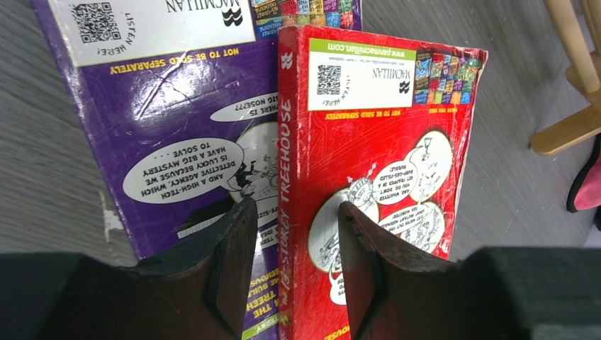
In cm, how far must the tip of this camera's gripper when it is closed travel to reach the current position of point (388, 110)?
6.8

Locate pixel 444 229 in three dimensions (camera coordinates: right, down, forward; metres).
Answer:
(0.101, 0.041, 0.214)

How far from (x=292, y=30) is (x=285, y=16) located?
1.8 cm

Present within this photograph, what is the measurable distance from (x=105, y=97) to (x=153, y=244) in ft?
0.20

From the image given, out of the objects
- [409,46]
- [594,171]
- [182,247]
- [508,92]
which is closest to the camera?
[182,247]

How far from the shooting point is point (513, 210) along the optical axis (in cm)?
38.5

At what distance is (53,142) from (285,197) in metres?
0.10

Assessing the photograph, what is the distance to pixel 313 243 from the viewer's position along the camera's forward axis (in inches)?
5.89

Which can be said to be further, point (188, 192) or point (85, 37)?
point (188, 192)

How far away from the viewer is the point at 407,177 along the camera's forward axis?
0.582ft

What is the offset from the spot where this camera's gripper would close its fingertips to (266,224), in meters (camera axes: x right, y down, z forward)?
(-0.015, 0.009, 0.006)

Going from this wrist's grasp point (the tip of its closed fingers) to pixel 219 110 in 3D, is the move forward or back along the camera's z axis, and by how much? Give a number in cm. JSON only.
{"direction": "back", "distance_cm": 1.9}

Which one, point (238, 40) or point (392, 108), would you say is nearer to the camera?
point (238, 40)

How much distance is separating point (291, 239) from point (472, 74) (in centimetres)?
14.9

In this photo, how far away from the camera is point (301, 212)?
14.2 cm

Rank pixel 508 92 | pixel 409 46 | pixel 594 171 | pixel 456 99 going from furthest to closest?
pixel 594 171 → pixel 508 92 → pixel 456 99 → pixel 409 46

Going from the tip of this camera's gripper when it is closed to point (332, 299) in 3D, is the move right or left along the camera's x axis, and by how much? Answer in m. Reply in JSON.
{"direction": "right", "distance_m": 0.020}

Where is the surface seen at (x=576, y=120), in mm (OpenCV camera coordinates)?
(313, -58, 344)

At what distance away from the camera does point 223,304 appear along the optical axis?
8.5 centimetres

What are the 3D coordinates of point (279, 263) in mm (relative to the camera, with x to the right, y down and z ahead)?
(-11, 47, 159)

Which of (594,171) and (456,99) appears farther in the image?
(594,171)

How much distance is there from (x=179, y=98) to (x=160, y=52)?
18mm

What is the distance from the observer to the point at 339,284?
16.6cm

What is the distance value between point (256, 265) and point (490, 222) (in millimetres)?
313

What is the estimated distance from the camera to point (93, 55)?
105 millimetres

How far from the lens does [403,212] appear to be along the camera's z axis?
0.18 m

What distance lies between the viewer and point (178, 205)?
132 mm
